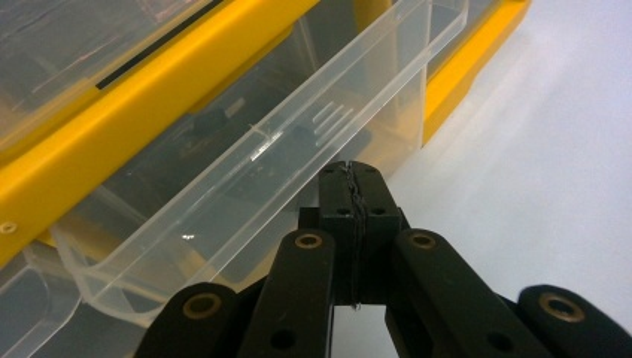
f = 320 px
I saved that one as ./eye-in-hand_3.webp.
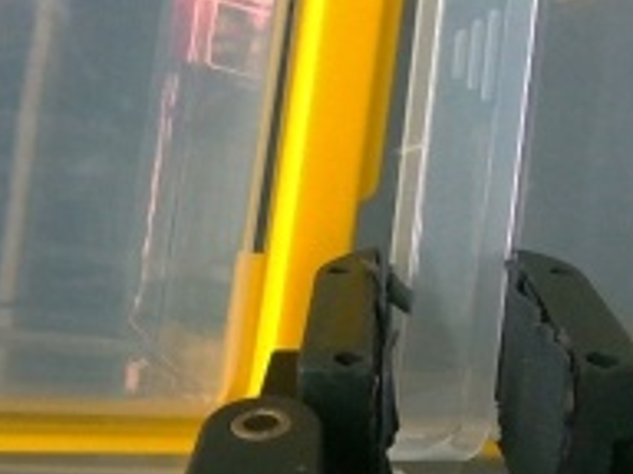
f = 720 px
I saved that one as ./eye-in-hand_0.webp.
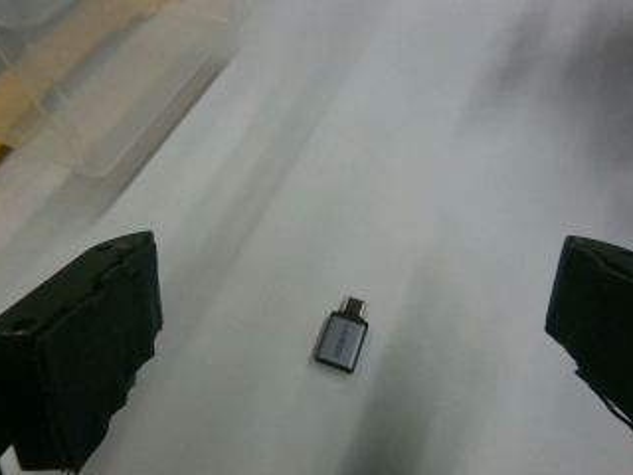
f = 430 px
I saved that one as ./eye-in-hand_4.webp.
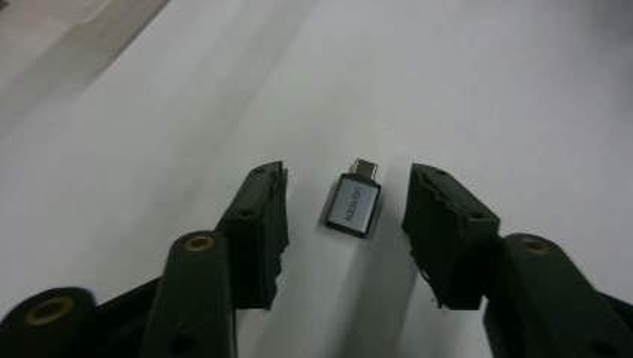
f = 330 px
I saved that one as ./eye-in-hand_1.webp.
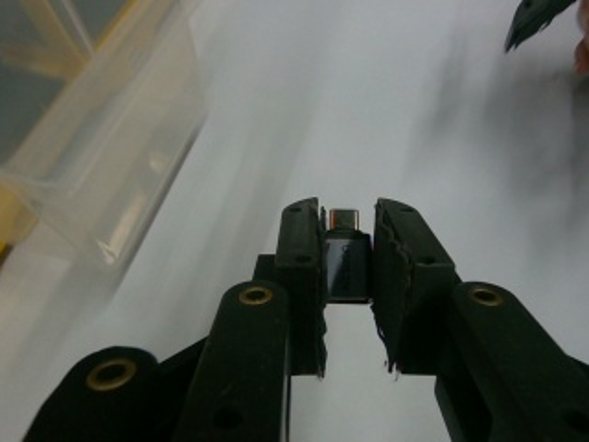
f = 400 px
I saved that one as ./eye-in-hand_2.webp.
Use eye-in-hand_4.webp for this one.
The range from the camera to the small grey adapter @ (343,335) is 152 mm.
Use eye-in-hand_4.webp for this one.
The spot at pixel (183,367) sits 153 mm from the camera.
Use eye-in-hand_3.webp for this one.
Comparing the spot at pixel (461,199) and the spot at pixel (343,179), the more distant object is the spot at pixel (461,199).
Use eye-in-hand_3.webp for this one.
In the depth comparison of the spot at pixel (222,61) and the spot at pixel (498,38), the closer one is the spot at pixel (222,61).
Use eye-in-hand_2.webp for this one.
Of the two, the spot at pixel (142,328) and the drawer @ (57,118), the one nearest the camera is the spot at pixel (142,328).
